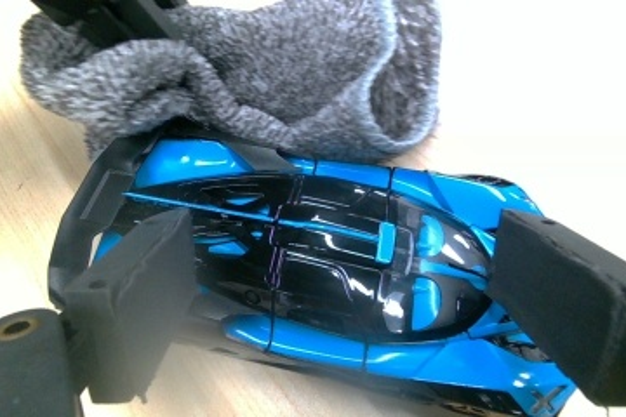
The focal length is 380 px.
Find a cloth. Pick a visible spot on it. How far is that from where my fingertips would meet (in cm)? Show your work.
Where the fingertips would meet: pixel (338, 237), depth ≈ 11.2 cm
Cloth: pixel (289, 79), depth ≈ 12.2 cm
Forward = object depth - fingertip depth = 12.2 - 11.2 = 1.0 cm
Right of the fingertips ≈ -1.5 cm
Down from the fingertips ≈ -5.0 cm
Distance = √(forward² + right² + down²) = √(1.0² + (-1.5)² + (-5.0)²) = 5.3 cm
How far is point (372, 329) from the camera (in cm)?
9.3
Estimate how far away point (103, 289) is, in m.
0.057
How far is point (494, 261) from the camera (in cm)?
8.7
